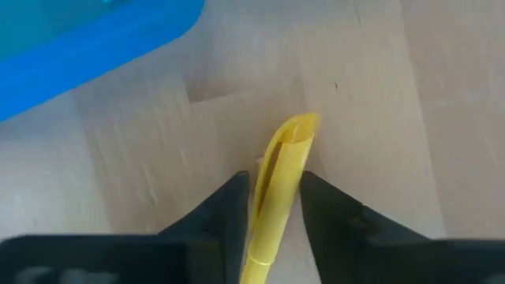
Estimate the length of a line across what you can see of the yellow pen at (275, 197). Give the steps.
Real size ≈ 1.6 cm
Opposite edges: (255, 191), (292, 203)
Size in the image = √((292 - 255)² + (203 - 191)²) = 39 px
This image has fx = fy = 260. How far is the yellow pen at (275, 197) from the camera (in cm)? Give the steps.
Distance from the camera = focal length × real size / size in the image = 260 × 1.6 / 39 = 10.7 cm
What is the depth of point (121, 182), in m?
0.099
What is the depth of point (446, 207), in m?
0.105
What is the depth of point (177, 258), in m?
0.035
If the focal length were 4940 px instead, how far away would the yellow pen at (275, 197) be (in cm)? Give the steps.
Distance from the camera = focal length × real size / size in the image = 4940 × 1.6 / 39 = 202.7 cm
